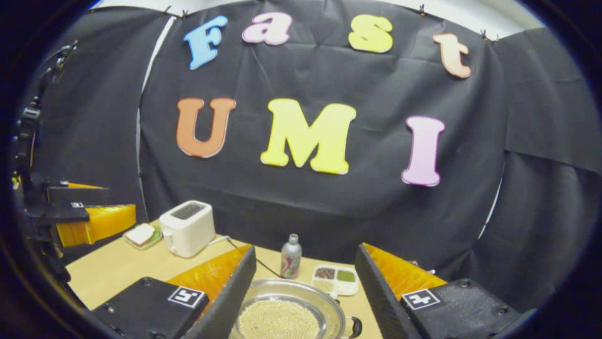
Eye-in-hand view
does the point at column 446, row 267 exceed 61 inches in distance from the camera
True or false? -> False
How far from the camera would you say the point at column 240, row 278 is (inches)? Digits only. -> 4.0
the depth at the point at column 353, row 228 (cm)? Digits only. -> 74.5
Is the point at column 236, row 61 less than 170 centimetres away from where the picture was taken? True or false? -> True
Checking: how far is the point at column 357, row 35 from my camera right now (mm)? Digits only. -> 645
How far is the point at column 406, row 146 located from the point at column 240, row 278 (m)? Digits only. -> 0.718
